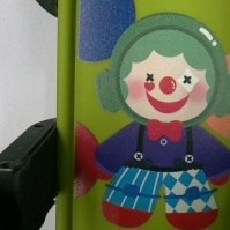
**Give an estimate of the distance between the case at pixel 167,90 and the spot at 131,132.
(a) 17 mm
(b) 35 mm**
(a)

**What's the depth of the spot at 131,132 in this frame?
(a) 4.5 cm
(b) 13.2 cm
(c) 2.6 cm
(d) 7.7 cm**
(d)

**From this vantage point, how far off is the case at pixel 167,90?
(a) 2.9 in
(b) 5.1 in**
(a)

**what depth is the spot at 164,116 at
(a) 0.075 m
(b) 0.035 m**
(a)

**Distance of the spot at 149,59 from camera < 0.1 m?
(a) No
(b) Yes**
(b)

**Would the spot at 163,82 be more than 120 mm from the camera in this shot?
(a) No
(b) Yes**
(a)

